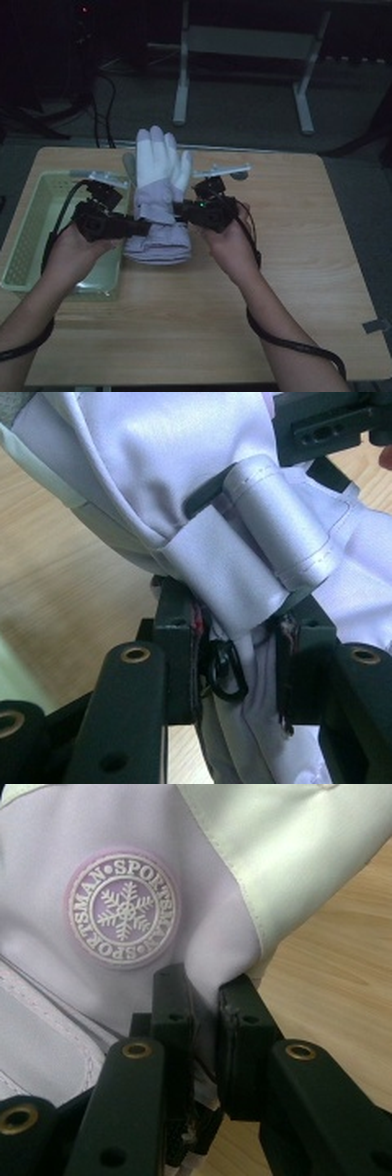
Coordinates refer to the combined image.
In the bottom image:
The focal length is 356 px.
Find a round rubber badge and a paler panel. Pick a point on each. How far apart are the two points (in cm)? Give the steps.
Round rubber badge: at (121, 908), depth: about 8.1 cm
Paler panel: at (293, 859), depth: about 8.1 cm
Gap in the image plane: about 4.1 cm
Depth gap = 8.1 - 8.1 = 0.0 cm
Distance = sqrt(gap in the image plane^2 + depth gap^2) = sqrt(4.1^2 + 0.0^2) = 4.1 cm
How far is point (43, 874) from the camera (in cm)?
8.1
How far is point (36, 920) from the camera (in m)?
0.08
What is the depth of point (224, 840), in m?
0.08
